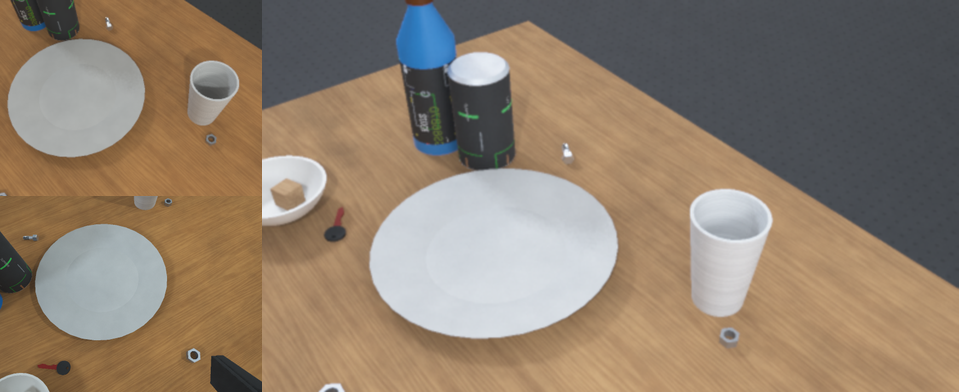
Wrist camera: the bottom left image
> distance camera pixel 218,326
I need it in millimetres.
348 mm
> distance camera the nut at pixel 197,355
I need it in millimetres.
320 mm
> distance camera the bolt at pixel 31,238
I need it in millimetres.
393 mm
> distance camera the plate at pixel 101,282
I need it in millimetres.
366 mm
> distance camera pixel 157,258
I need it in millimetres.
381 mm
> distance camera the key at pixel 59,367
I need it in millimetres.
303 mm
